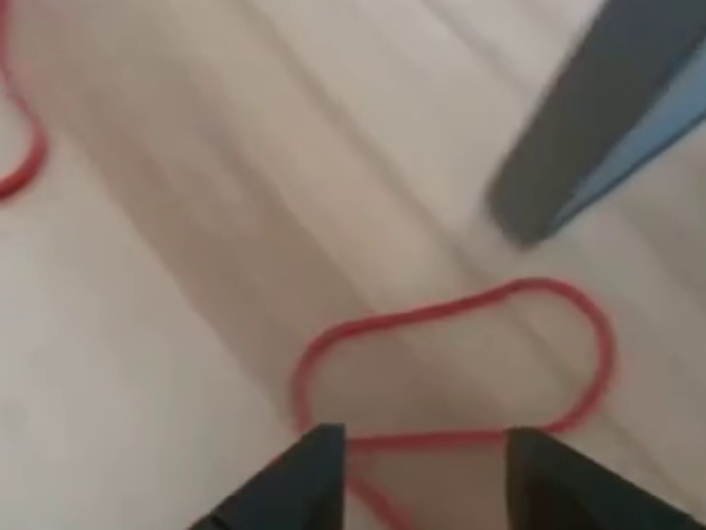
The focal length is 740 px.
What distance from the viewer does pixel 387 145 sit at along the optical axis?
0.164m

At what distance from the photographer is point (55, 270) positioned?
143mm

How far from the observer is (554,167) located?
13.2 centimetres

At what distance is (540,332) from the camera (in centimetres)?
15.0

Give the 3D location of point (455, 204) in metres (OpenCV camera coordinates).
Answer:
(0.022, -0.013, 0.160)

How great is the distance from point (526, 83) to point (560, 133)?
0.178ft

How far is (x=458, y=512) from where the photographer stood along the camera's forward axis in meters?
0.133

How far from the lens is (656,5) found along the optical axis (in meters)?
0.097

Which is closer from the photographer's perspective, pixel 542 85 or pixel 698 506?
pixel 698 506

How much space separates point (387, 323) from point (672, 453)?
0.204ft

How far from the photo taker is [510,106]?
6.78 inches

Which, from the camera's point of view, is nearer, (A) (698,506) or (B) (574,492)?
(B) (574,492)

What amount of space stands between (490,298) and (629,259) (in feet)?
0.110

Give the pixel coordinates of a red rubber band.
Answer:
[458,302]

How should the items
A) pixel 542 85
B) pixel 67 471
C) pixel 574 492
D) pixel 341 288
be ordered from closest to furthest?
1. pixel 574 492
2. pixel 67 471
3. pixel 341 288
4. pixel 542 85

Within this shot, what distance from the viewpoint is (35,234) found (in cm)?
14.6

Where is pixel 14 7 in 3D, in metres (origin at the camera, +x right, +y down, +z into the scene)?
(-0.074, -0.056, 0.167)

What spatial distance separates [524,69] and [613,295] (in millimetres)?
59
